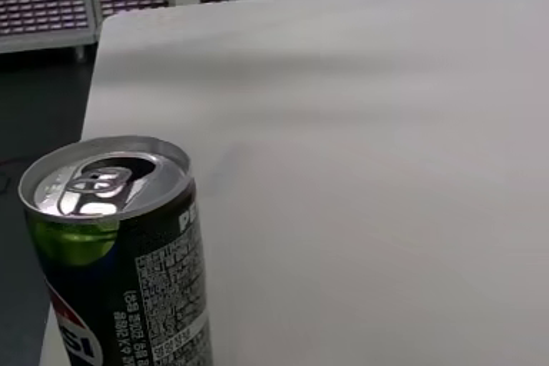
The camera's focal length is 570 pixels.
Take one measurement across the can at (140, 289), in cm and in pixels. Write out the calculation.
True span: about 4.8 cm
Edge pixels: (55, 312), (203, 273)
Apparent span = sqrt((203 - 55)^2 + (312 - 273)^2) = 153 px
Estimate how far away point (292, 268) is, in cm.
29.0
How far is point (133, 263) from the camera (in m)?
0.156
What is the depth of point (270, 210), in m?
0.337
